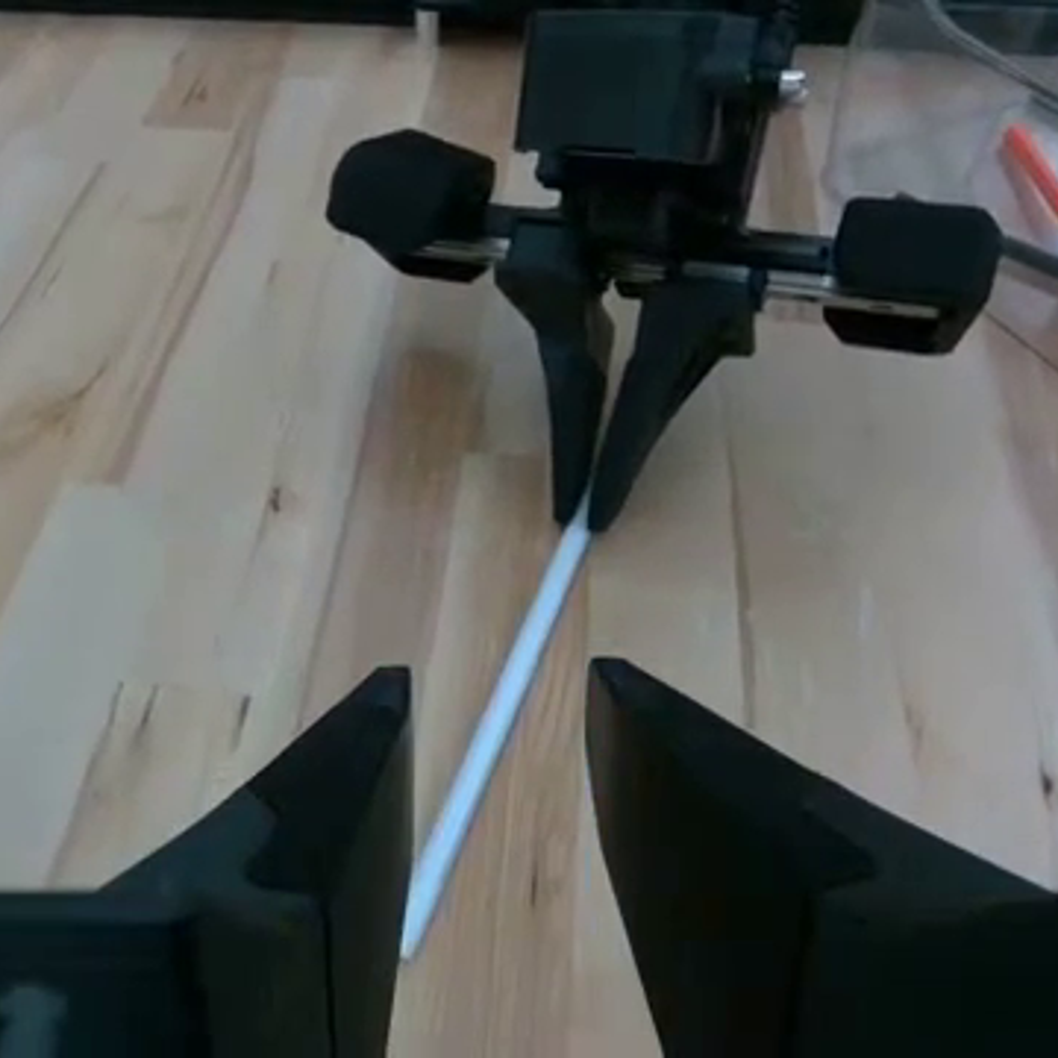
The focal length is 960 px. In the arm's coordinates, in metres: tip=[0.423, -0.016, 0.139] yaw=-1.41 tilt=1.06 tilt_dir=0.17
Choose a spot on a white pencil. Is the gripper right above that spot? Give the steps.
White pencil: pixel (562, 568)
Spot straight below the gripper: (458, 1024)
Offset right in the image ≈ 0.036 m
Offset up in the image ≈ 0.126 m
Image right, in the arm's axes = (cos(yaw), sin(yaw)) = (cos(-1.41), sin(-1.41)) = (0.160, -0.987)
Image up, in the arm's axes = (-sin(yaw), cos(yaw)) = (0.987, 0.160)
Move = offset right · image right + offset up · image up = 0.036 · (0.160, -0.987) + 0.126 · (0.987, 0.160) = (0.130, -0.015) m
Goal = tip + move = (0.423, -0.016) + (0.130, -0.015) = (0.553, -0.031) m
Distance to move = √(0.130² + (-0.015)²) = 0.131 m
Lined up (within 0.02 m)? 0.131 ≥ 0.02, so no
